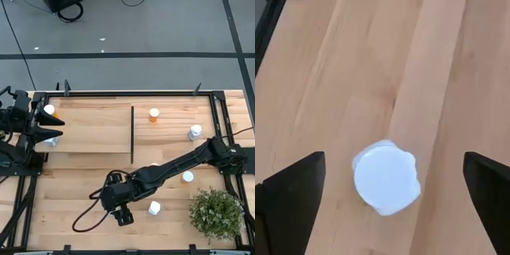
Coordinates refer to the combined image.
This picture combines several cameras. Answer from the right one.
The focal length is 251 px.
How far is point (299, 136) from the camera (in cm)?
24.7
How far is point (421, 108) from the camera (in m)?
0.248
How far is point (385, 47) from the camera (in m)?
0.264
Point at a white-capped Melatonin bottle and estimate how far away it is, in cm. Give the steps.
Location: (387, 180)
Endpoints: (368, 146), (405, 207)
Span in the image = √((405 − 368)² + (207 − 146)²) = 71 px
True span ≈ 4.5 cm
Depth = focal length × true span / span in the image = 251 × 4.5 / 71 = 15.9 cm
